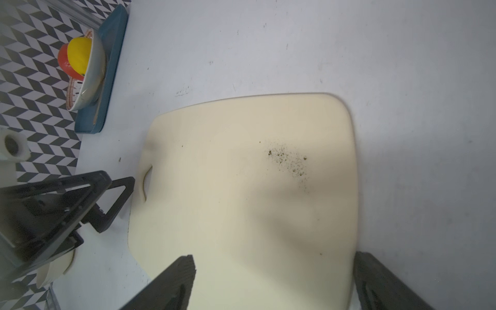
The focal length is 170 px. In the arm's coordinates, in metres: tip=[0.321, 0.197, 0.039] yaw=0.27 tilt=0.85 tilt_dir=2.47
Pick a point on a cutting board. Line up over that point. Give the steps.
Cutting board: at (250, 199)
Where the gripper would land: (281, 248)
Offset right in the image: about -0.026 m
Offset up in the image: about 0.029 m
Image right, in the arm's axes = (cos(yaw), sin(yaw)) = (cos(0.27), sin(0.27)) = (0.964, 0.267)
Image up, in the arm's axes = (-sin(yaw), cos(yaw)) = (-0.267, 0.964)
Move = offset right * image right + offset up * image up = -0.026 * (0.964, 0.267) + 0.029 * (-0.267, 0.964) = (-0.033, 0.021) m
Target = tip + move = (0.321, 0.197) + (-0.033, 0.021) = (0.288, 0.218) m
Length of the move = sqrt((-0.033)^2 + 0.021^2) = 0.039 m
Already lined up (within 0.02 m)? 0.039 >= 0.02, so no
